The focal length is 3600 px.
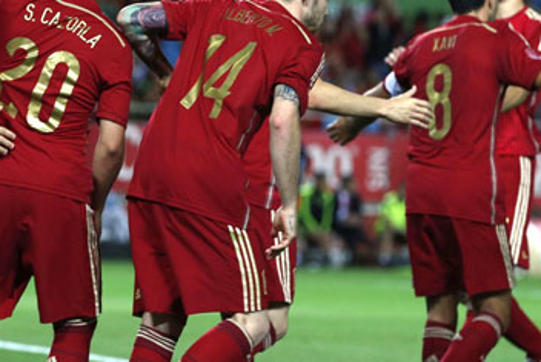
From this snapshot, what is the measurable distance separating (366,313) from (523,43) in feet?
61.3

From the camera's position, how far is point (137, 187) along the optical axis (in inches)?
592

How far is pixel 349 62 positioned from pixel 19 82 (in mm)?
41440

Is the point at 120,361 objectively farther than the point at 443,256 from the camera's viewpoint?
Yes

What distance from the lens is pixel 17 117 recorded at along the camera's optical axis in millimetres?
14512

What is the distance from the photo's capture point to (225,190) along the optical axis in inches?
579

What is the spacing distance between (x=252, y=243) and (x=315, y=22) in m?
1.09

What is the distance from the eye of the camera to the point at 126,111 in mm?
14965

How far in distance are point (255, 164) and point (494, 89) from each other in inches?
71.7

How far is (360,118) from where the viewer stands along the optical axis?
17.7 meters

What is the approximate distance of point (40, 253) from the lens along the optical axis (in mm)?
14375

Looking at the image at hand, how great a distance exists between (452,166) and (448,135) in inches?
6.4

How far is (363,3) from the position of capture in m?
58.3

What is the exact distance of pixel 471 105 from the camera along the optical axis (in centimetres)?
1802

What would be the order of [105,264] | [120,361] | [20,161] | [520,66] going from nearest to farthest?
[20,161]
[520,66]
[120,361]
[105,264]

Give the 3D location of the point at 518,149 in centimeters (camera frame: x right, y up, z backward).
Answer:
(137, 17, -1989)

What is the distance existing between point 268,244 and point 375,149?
127 ft

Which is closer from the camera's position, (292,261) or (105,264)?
(292,261)

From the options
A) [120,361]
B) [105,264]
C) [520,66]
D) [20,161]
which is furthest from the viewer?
[105,264]

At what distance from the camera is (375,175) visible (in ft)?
178

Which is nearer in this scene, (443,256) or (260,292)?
(260,292)

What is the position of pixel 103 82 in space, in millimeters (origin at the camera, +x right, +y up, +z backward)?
(-677, 402, -14594)

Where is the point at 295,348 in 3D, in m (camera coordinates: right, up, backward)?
(0.20, -1.33, -28.46)
